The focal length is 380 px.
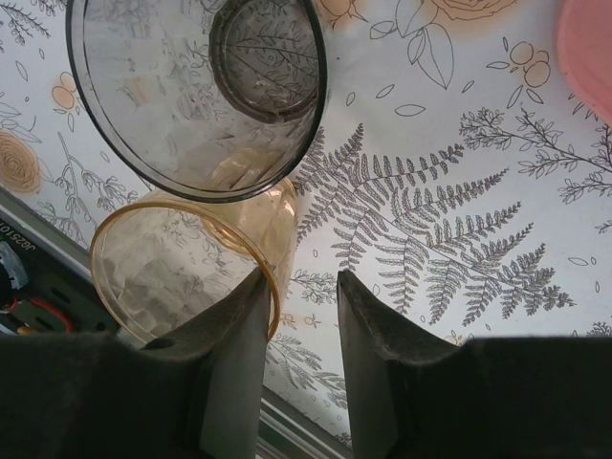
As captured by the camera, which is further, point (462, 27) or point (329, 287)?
point (329, 287)

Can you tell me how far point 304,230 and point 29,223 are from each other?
0.625 ft

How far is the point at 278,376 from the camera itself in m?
0.26

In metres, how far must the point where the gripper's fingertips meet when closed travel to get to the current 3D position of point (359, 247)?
0.06

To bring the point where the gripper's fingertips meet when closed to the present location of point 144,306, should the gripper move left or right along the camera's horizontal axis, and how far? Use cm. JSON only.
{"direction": "left", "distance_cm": 6.6}

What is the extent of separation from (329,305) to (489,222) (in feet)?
0.33

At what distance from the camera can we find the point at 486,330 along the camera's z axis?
0.21m

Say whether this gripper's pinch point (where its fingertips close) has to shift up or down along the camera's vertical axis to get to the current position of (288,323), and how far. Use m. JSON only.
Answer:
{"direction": "down", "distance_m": 0.042}

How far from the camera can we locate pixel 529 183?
167 mm

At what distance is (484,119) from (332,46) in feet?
0.24

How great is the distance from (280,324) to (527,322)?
0.14 meters

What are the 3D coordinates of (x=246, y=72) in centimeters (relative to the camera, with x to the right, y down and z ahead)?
(-2.8, -7.1, 17.0)

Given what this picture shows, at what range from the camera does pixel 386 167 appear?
178 millimetres

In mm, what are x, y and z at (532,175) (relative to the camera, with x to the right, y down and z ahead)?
(100, -23, 166)

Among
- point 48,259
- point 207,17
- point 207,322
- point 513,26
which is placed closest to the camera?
point 207,322

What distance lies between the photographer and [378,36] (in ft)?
0.51

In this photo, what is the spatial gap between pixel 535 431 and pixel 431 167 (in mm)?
155

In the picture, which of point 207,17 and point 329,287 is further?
point 329,287

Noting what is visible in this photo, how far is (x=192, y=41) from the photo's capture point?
171mm

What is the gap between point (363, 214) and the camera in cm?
19.2

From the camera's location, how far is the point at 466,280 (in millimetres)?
197

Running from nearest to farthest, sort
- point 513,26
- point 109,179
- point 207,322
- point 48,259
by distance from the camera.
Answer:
point 207,322 < point 513,26 < point 109,179 < point 48,259

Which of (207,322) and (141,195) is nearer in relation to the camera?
(207,322)

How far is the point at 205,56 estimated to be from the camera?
0.17 meters

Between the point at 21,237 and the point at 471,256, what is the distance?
28.5cm

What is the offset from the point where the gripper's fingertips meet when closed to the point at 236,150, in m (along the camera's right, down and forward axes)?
(-0.026, -0.049, -0.003)

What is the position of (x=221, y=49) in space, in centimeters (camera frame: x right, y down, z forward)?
(-3.8, -7.9, 16.6)
